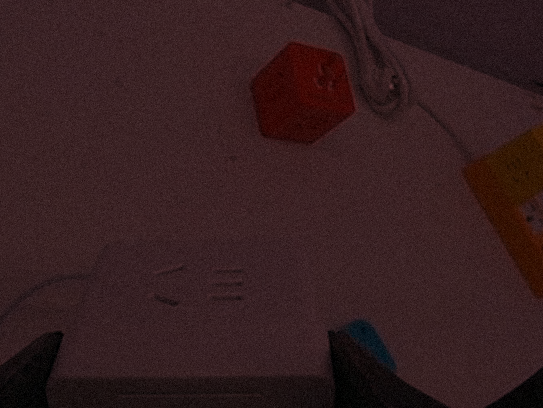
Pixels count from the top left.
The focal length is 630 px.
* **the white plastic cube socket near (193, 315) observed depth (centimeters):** 13.3
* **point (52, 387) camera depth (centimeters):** 11.8
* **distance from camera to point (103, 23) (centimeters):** 49.8
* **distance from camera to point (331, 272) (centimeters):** 51.5
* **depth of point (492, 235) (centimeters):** 66.8
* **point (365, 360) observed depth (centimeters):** 12.3
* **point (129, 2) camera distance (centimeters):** 52.4
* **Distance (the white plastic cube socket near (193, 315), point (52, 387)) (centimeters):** 3.2
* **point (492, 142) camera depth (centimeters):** 75.0
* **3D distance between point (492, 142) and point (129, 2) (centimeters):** 44.9
